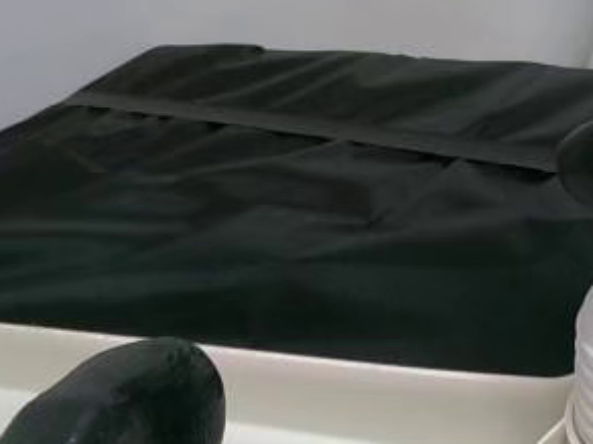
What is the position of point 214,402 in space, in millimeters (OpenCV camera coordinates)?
(-10, 22, 101)

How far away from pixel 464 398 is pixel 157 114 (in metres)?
0.390

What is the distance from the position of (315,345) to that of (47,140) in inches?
12.50

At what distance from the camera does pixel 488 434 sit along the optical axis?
23.9 centimetres

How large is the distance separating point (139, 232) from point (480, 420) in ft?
0.787

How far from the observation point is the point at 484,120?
0.436 m

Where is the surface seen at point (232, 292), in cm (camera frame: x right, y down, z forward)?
(-2.7, 3.1, 36.1)

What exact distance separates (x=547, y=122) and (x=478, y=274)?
129mm

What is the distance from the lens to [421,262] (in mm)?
345

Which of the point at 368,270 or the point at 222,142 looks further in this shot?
the point at 222,142

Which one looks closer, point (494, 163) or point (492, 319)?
point (492, 319)

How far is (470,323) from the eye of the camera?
0.301 metres

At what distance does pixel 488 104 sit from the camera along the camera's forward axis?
0.451 metres

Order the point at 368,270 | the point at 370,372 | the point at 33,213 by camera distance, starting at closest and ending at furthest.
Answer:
1. the point at 370,372
2. the point at 368,270
3. the point at 33,213

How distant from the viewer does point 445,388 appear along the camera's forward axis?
242 millimetres

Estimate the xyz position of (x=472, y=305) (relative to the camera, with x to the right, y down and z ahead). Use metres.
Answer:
(0.068, 0.032, 0.311)

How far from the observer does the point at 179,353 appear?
9.9 cm

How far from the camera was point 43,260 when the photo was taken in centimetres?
42.8

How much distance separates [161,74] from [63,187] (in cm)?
16.9

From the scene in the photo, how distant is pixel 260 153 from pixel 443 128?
11.0 cm

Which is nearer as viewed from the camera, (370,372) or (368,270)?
(370,372)

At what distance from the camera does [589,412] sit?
215mm

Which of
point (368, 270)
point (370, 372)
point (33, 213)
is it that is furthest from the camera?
point (33, 213)
